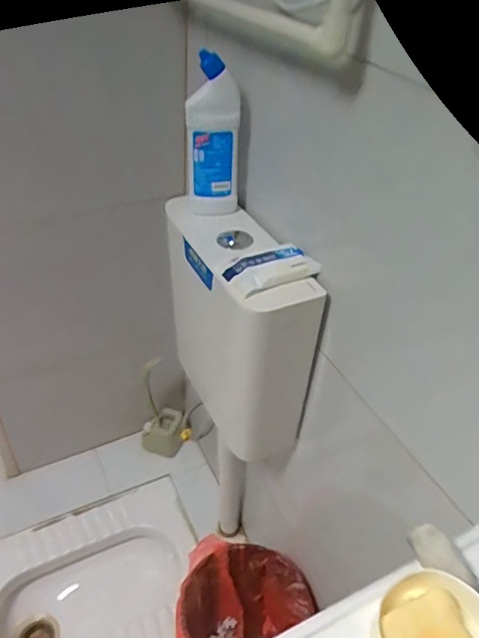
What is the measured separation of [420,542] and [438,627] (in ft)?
0.244

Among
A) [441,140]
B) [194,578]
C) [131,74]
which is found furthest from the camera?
[194,578]

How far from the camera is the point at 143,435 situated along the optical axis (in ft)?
5.310

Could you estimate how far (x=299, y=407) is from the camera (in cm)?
87.3

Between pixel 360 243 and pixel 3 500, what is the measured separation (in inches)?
50.77

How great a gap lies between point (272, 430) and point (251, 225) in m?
0.361

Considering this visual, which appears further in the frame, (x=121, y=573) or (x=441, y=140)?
(x=121, y=573)

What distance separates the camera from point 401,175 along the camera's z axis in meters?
0.760

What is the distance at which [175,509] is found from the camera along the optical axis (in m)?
1.494

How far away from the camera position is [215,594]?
1089 mm

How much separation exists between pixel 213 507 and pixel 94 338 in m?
0.614

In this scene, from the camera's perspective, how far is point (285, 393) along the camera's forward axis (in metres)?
0.827

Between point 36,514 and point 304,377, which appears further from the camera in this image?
point 36,514

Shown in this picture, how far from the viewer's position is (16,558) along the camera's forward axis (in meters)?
1.408

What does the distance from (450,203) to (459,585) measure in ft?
1.775

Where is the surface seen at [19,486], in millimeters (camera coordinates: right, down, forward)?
(-655, 499, 1526)

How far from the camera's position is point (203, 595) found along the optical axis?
1080mm

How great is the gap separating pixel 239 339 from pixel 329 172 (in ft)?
0.974

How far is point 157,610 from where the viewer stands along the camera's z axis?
4.270 ft

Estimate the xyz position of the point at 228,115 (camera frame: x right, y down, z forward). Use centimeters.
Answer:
(-1.7, -31.0, 78.3)

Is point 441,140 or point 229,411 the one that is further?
point 229,411

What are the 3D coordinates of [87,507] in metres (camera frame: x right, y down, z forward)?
(-0.441, 0.546, 1.490)

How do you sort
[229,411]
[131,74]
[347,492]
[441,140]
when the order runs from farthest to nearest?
1. [347,492]
2. [229,411]
3. [131,74]
4. [441,140]
